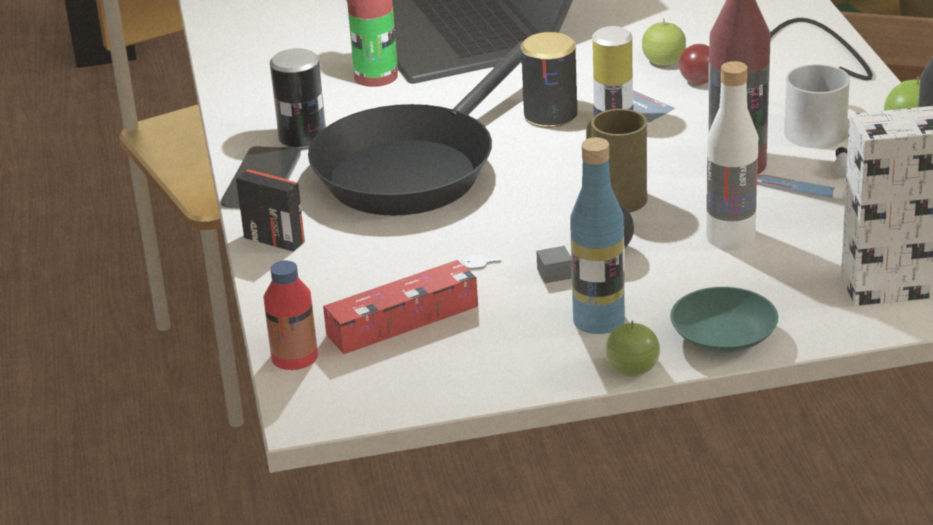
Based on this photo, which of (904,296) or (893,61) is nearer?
(904,296)

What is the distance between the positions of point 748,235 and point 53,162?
2598 mm

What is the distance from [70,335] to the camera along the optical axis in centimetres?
402.1

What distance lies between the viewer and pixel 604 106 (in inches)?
104.14

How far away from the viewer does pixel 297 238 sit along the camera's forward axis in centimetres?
245.0

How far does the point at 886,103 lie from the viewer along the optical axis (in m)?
2.584

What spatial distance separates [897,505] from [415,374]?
4.877 feet

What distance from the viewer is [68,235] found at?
4353mm

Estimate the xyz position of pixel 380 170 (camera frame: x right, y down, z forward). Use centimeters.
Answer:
(-11.3, -12.0, 260.2)

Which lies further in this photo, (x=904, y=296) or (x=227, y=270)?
(x=227, y=270)

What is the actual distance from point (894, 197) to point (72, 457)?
6.389ft

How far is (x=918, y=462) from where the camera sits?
11.583 feet

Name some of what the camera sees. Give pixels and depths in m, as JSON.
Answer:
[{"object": "can", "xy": [297, 96], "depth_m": 2.625}, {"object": "key", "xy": [479, 262], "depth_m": 2.402}]

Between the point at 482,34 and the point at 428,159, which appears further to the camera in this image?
the point at 482,34

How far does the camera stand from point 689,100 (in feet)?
8.947

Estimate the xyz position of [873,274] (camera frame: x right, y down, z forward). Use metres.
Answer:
(0.464, 0.014, 2.264)

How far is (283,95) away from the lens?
262.8 cm

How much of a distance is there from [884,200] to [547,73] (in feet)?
1.917
